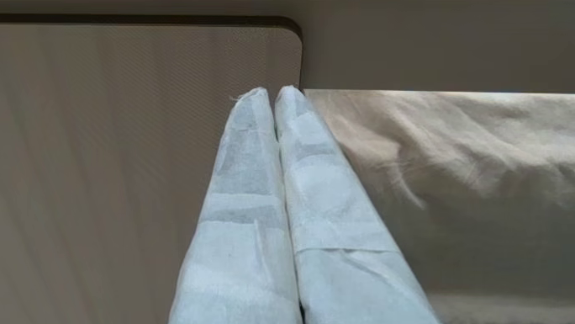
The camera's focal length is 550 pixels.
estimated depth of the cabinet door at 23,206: 55.0 centimetres.
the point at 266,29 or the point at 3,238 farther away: The point at 3,238.
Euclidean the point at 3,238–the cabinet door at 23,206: 7.1 centimetres.
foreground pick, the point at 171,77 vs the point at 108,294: The point at 171,77.
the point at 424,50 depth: 44.0 centimetres.
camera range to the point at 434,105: 74.9 centimetres.
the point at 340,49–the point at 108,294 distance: 44.4 centimetres.
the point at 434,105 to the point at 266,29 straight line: 40.2 centimetres.
